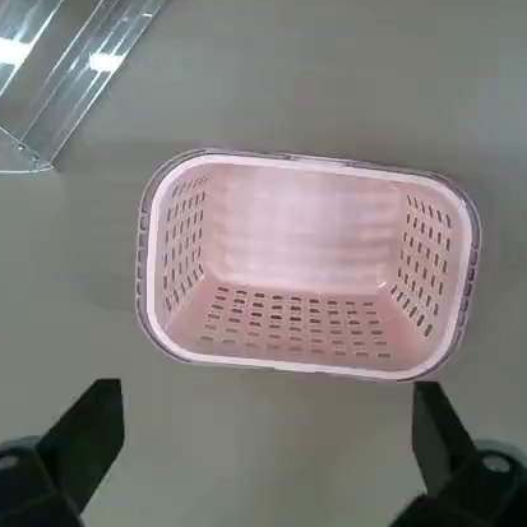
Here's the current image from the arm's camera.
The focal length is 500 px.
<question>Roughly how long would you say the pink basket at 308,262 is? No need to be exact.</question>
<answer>12 inches</answer>
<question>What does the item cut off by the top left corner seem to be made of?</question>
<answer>Clear plastic</answer>
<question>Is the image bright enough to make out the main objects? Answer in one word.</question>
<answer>Yes</answer>
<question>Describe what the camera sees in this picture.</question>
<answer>An empty pink basket with slotted sides sits on a plain greyish surface. Part of a clear, shiny object shows in the top left corner. Two black gripper fingers reach in from the bottom corners.</answer>
